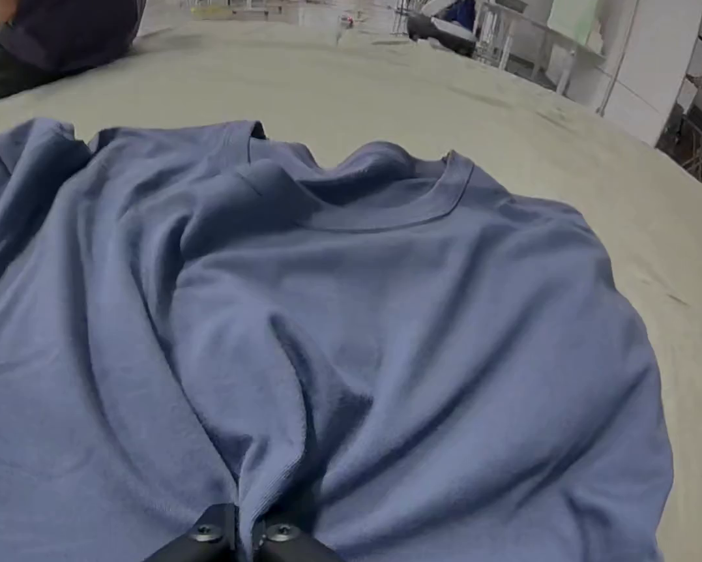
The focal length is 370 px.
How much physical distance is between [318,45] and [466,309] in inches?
22.92

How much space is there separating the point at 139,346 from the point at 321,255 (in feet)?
0.287

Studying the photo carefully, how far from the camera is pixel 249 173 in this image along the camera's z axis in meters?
0.177

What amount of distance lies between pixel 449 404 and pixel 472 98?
480mm

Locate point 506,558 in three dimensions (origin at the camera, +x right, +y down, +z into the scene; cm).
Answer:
(6.1, 8.8, 9.9)

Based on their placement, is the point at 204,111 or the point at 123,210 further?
the point at 204,111

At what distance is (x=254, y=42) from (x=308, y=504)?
26.48 inches

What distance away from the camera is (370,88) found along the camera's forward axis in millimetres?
405

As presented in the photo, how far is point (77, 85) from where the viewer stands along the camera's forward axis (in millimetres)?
378

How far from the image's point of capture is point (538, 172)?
0.336 m

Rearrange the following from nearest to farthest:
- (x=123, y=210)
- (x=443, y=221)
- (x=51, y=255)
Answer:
(x=51, y=255) → (x=123, y=210) → (x=443, y=221)

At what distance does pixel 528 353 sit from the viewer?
0.510ft

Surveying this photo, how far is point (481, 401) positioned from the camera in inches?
5.37

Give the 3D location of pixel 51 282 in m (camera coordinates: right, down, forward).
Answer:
(-0.133, -0.005, 0.130)

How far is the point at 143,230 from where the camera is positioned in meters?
0.156

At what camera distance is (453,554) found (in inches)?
3.84

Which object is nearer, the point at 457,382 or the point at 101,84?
the point at 457,382

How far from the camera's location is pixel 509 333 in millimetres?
158

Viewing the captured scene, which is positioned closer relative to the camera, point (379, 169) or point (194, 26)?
point (379, 169)

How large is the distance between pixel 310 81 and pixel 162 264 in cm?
33.6

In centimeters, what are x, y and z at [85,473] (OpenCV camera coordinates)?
(-8.5, 6.2, 8.8)

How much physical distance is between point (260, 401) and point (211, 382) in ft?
0.064

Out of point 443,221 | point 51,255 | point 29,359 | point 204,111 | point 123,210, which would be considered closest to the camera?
point 29,359
